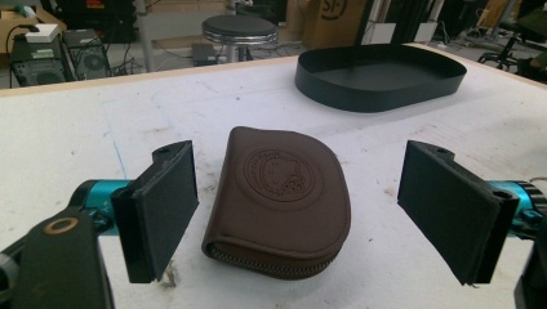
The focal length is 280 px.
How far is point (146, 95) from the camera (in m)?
0.333
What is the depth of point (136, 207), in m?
0.068
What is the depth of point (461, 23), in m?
3.369
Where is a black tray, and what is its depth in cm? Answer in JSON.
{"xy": [367, 79], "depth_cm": 44.4}
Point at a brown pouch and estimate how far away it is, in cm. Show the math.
Pixel: (278, 228)
Edges: (218, 187), (350, 221)
Apparent span = √((350 - 218)² + (221 - 187)²) = 136 px
Actual span ≈ 8.4 cm
Distance from the camera = focal length × actual span / apparent span = 280 × 8.4 / 136 = 17.3 cm
